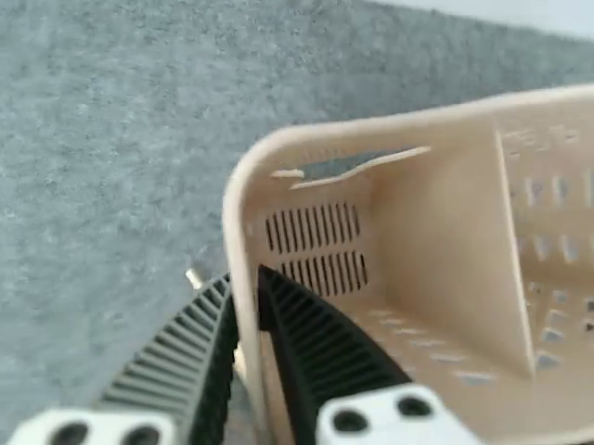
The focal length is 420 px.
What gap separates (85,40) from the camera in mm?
255

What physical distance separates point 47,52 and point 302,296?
234mm

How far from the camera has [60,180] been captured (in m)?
0.24

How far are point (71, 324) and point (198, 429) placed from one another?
19.4 centimetres

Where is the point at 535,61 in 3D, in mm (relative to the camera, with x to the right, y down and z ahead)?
(168, -107, 286)

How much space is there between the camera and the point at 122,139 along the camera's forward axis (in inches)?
9.87

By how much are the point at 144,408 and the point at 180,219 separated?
6.97 inches

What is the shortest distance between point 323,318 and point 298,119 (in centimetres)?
18.2

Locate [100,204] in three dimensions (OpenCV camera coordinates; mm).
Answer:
(-109, -8, 245)

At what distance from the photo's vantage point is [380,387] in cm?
8.1

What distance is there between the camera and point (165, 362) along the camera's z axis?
0.299 feet

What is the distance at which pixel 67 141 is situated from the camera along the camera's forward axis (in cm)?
24.8

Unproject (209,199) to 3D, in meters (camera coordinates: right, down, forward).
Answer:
(-0.048, -0.011, 0.253)

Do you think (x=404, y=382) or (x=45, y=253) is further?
(x=45, y=253)

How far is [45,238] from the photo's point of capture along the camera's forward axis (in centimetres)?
23.9

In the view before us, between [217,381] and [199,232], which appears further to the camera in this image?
[199,232]

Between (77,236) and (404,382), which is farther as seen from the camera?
(77,236)

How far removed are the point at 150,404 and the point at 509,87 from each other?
29.3 cm

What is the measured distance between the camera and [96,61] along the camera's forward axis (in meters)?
0.26

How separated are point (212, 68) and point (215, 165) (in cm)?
6.1

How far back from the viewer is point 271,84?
0.868 ft
